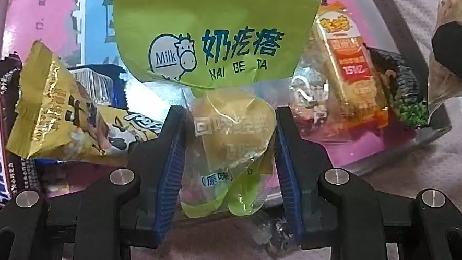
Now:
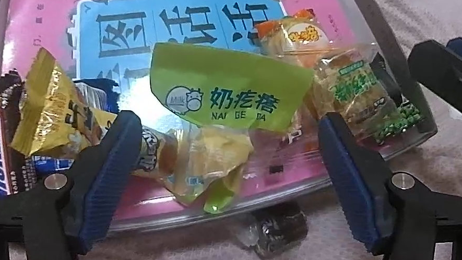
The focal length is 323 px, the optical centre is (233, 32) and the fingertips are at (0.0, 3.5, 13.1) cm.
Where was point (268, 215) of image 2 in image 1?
[282, 211]
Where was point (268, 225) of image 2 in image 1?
[282, 222]
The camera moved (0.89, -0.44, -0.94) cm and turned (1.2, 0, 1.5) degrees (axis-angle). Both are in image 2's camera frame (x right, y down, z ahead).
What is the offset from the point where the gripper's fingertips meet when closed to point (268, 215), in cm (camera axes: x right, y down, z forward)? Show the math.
In image 1: (282, 211)
Lens distortion: too large to triangulate
Depth by eye ~ 16.2 cm
Right of the camera ~ 2.0 cm
Down from the camera ~ 10.4 cm
From the fingertips = (right, down, depth) - fingertips = (2.0, 10.4, 16.2) - (0.0, 3.5, 13.1) = (2.0, 6.9, 3.1) cm
Between the fingers? no
